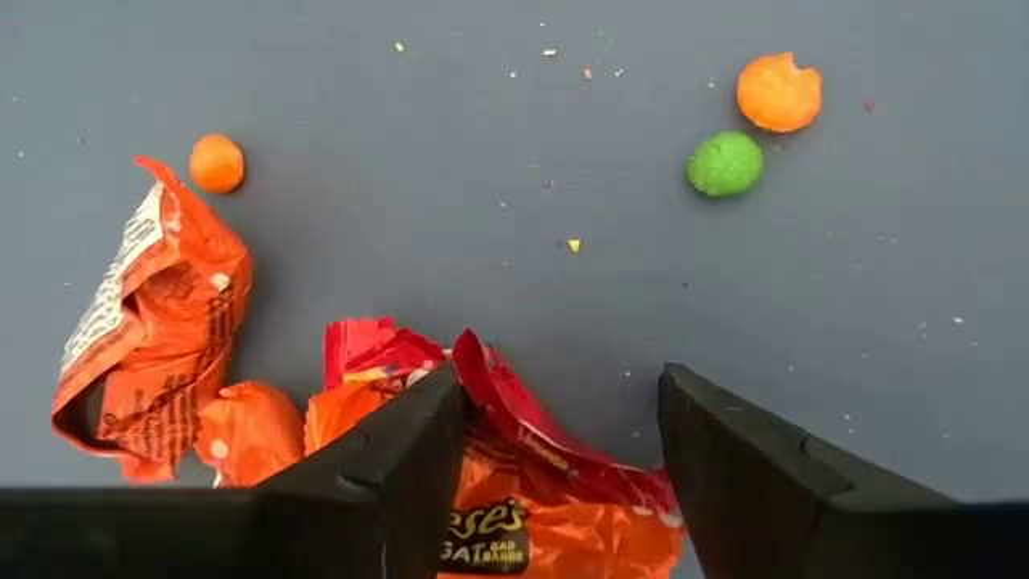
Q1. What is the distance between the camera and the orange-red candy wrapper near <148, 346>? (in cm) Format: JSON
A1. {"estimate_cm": 11.2}

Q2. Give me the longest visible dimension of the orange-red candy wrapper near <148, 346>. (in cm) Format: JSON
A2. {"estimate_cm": 6.2}

